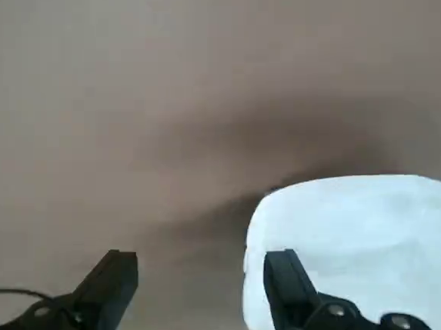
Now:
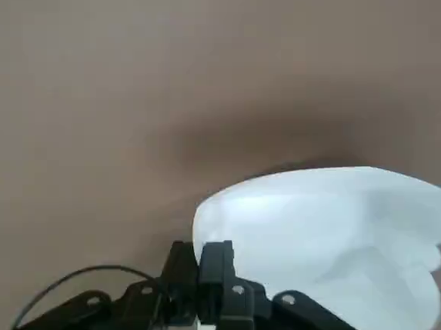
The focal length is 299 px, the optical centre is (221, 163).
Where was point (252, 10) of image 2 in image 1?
[286, 33]
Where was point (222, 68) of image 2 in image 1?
[258, 86]
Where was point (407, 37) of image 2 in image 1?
[426, 53]
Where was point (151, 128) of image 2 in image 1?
[192, 143]
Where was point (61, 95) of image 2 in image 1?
[110, 114]
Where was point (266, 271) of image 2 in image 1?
hidden
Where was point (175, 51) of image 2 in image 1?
[215, 72]
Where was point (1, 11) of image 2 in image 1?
[56, 41]
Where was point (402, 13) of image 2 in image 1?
[421, 32]
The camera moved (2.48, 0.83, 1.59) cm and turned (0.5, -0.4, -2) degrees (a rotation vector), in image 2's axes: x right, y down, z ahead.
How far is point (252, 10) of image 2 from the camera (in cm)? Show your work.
In image 1: (286, 33)
Lens distortion: small
Corrected for the turn = (286, 33) rotated by (-0.5, 0.4, 2) degrees = (292, 38)
Disparity in x = 292 - 252 = 40 px
Pixels from centre = 292 - 221 = 71 px
Depth = (focal length × move right - pixels from centre × move ahead) / disparity = (299 × 2.48 - 71 × 1.59) / 40 = (741.52 - 112.89) / 40 = 628.63 / 40 = 15.7 cm
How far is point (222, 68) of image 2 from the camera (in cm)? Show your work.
In image 1: (258, 86)
Lens distortion: small
Corrected for the turn = (258, 86) rotated by (-0.5, 0.4, 2) degrees = (263, 90)
Disparity in x = 263 - 222 = 41 px
Pixels from centre = 263 - 221 = 42 px
Depth = (focal length × move right - pixels from centre × move ahead) / disparity = (299 × 2.48 - 42 × 1.59) / 41 = (741.52 - 66.78) / 41 = 674.74 / 41 = 16.5 cm
